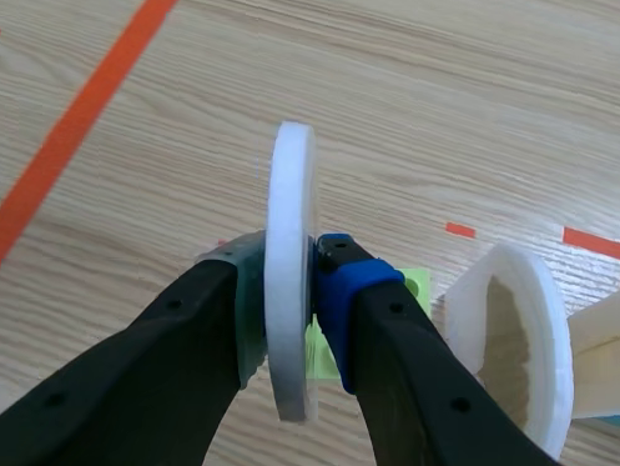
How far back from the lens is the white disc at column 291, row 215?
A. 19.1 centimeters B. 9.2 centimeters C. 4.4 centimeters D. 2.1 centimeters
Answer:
B
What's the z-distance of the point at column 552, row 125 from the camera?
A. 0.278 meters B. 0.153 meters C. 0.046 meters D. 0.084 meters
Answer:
A
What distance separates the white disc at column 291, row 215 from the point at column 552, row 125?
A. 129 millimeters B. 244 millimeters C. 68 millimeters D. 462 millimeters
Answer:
B
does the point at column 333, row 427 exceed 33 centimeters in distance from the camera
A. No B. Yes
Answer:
A
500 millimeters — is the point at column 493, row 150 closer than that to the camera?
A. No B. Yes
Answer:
B
